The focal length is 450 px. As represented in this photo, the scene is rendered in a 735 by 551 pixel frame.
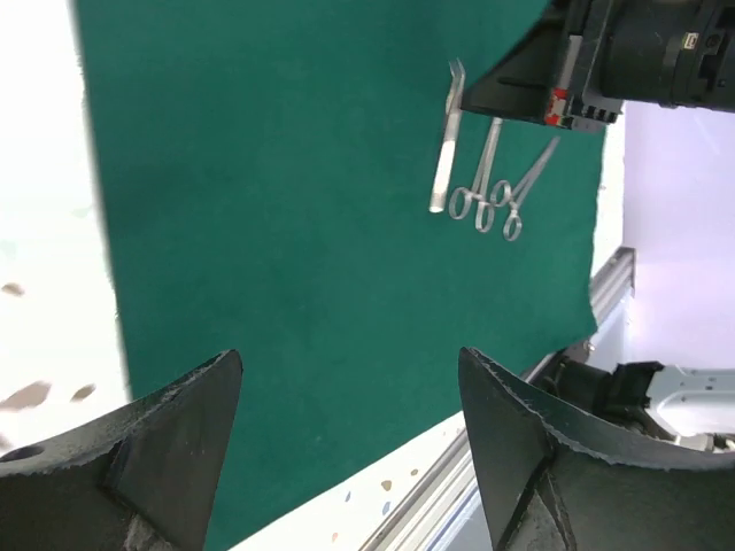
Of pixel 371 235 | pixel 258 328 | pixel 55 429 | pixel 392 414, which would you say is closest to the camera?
pixel 55 429

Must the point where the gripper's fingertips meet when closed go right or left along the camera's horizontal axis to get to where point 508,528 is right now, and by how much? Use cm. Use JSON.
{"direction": "right", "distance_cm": 3.8}

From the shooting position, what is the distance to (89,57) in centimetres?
19.4

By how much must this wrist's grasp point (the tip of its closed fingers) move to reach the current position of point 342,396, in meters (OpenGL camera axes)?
(-0.017, -0.066, -0.195)

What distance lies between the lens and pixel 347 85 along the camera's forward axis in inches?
11.43

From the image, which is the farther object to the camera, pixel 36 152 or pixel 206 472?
pixel 36 152

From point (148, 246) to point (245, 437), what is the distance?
0.138 metres

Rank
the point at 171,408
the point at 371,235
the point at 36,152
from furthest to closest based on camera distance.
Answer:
the point at 371,235
the point at 36,152
the point at 171,408

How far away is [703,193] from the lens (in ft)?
2.086

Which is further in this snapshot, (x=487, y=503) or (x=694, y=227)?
(x=694, y=227)

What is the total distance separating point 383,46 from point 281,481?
312 millimetres

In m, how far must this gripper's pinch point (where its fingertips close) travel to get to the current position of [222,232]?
0.139

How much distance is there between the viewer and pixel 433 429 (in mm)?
443

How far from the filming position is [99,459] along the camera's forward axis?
6.9cm

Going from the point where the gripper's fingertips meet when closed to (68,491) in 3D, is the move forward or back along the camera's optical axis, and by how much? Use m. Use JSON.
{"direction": "back", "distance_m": 0.087}

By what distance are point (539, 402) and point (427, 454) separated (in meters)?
0.380

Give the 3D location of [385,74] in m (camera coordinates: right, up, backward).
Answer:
(0.007, 0.143, -0.310)

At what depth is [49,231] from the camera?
0.647 ft

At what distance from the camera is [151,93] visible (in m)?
0.213

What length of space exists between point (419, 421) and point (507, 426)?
339mm

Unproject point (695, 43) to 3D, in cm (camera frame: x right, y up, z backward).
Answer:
(16.0, 11.8, -22.2)

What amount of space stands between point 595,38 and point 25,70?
0.277 m

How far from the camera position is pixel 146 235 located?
0.224 meters

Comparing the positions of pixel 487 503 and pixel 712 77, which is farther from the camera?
pixel 712 77

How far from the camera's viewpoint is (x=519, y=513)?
0.091 m

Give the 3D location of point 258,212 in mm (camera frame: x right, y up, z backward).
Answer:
(-69, 39, -265)

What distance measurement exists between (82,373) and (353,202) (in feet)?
0.618
